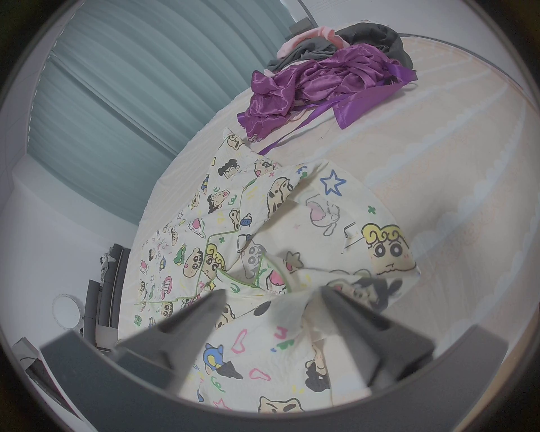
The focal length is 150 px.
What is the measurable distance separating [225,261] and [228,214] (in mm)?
72

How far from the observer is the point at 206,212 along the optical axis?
26.9 cm

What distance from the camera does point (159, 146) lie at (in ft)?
4.066

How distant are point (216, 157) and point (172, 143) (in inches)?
58.68

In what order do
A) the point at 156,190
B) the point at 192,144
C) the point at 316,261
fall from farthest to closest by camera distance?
the point at 156,190 → the point at 192,144 → the point at 316,261

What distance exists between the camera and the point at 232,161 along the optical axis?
0.271 meters

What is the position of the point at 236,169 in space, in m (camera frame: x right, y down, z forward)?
(-0.061, -0.087, 0.260)

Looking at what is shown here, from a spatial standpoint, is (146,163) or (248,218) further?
(146,163)

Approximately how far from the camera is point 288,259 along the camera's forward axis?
14.0 cm

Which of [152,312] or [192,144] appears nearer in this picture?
[152,312]

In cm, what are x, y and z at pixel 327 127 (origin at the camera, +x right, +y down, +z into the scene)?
(8.9, -13.5, 19.4)

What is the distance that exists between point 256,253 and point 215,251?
0.067m

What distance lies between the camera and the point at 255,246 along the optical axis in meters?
0.162

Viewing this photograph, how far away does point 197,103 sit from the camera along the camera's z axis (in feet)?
3.461

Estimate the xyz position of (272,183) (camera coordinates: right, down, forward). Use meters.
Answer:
(0.004, -0.040, 0.175)

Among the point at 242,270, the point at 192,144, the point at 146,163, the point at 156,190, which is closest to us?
the point at 242,270

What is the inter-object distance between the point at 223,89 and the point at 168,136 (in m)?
0.727

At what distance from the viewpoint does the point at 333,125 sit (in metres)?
0.188

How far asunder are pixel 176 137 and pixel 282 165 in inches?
62.87

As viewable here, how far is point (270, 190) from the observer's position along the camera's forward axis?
17.1 cm

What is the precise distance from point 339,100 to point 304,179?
0.152m

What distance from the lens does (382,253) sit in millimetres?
88
